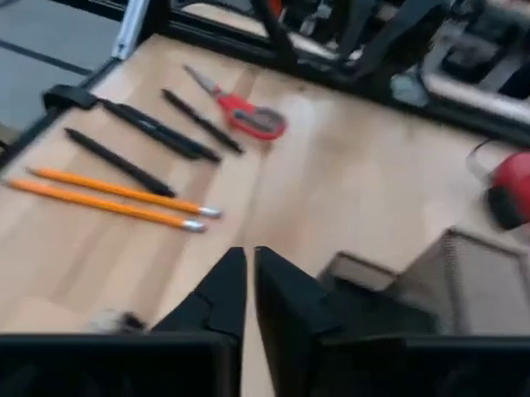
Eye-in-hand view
The sideways correction needed to align the end effector with the orange pencil at (24, 185) is 7.0 inches to the left.
The approach-axis offset between the TCP and the orange pencil at (24, 185) is 8.0 inches.
Relative to my fingers, the black pen at (147, 180) is on my left.
